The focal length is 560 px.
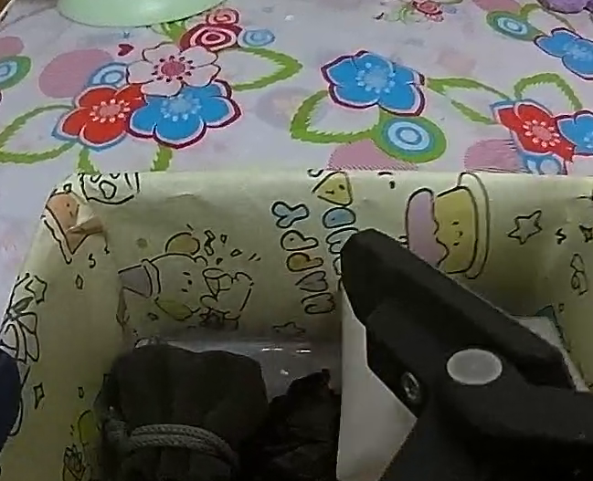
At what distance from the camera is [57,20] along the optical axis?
450 mm

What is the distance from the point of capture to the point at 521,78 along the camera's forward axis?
1.343ft

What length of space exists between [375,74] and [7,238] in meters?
0.274

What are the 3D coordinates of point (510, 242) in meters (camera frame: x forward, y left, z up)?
(0.194, -0.078, -0.002)

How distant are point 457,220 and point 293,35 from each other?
301 millimetres

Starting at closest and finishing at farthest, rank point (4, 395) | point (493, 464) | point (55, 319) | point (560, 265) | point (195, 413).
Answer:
point (493, 464), point (4, 395), point (55, 319), point (195, 413), point (560, 265)

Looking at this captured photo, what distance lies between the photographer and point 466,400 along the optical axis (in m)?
0.065

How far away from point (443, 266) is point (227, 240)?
0.256 ft

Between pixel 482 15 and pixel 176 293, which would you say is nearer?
pixel 176 293

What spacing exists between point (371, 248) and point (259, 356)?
13.6cm

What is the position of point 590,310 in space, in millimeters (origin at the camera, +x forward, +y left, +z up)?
(182, -106, -26)

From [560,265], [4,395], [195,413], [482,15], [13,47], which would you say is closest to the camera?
[4,395]

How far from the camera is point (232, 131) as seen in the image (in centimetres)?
34.7

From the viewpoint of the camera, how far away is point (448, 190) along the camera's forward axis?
179 millimetres

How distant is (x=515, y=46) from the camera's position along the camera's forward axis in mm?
446

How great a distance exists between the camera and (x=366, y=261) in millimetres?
102

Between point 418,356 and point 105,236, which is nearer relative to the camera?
point 418,356

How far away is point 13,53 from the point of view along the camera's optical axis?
0.409m

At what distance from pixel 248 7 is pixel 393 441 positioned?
42.1 centimetres

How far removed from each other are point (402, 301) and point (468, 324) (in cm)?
1.6

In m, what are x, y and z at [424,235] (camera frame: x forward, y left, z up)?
(0.189, -0.044, 0.001)

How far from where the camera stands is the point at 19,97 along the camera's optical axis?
0.367 meters
